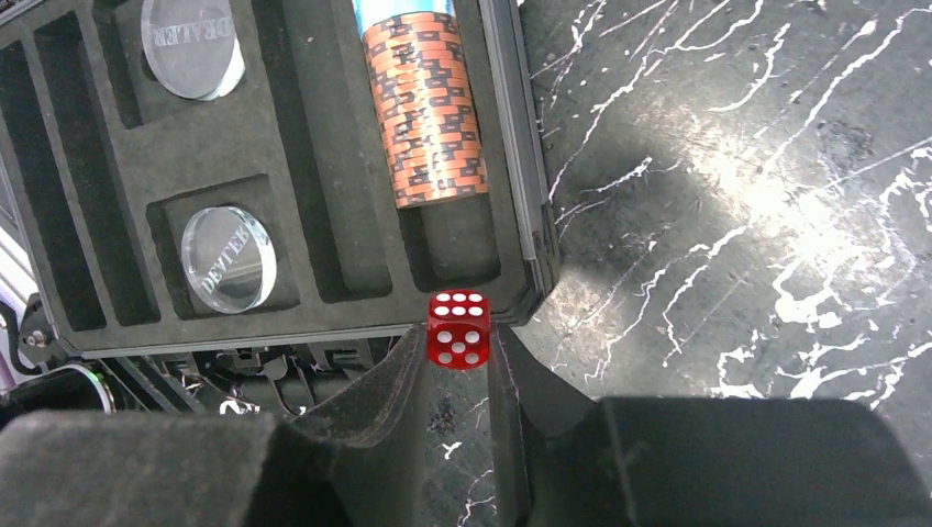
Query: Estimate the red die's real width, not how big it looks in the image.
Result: 0.017 metres
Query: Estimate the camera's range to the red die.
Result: 0.139 metres
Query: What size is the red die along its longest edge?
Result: 0.024 metres
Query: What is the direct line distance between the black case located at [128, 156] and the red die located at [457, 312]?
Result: 0.229 metres
